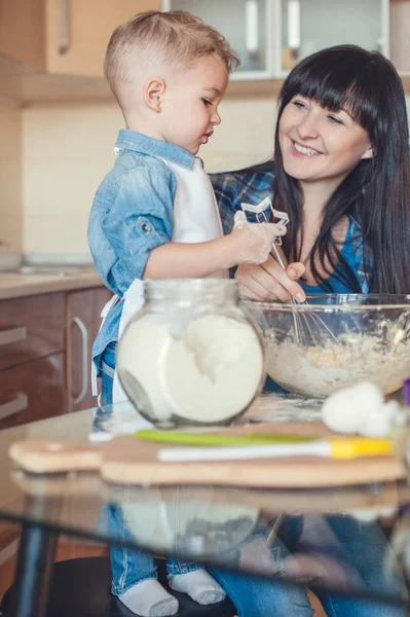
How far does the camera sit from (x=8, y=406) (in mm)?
2336

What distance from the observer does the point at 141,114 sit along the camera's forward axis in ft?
4.17

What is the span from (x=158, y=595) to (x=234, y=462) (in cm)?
46

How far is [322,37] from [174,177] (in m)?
2.15

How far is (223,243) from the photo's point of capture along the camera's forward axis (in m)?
1.05

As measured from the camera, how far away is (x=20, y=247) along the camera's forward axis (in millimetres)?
3621

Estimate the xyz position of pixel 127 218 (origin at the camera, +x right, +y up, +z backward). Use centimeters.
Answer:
(-11, 12, -113)

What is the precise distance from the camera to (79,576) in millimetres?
1145

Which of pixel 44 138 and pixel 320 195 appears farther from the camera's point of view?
pixel 44 138

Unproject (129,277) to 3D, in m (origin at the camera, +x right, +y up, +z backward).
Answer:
(-0.11, 0.05, -1.23)

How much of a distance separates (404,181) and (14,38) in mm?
1746

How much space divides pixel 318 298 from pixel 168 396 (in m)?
0.55

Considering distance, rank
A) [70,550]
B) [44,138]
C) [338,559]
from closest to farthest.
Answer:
[338,559], [70,550], [44,138]

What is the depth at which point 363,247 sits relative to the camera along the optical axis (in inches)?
63.7

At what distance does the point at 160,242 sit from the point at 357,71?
666 millimetres

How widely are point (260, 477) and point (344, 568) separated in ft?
0.40

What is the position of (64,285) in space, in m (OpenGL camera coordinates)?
(-0.45, 0.07, -2.63)

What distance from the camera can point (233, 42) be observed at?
10.5ft

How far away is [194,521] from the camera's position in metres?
0.58

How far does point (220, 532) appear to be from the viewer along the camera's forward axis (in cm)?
57

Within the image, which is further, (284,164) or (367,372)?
(284,164)

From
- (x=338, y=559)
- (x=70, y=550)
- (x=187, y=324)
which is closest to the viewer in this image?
(x=338, y=559)

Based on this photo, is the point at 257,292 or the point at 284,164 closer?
the point at 257,292
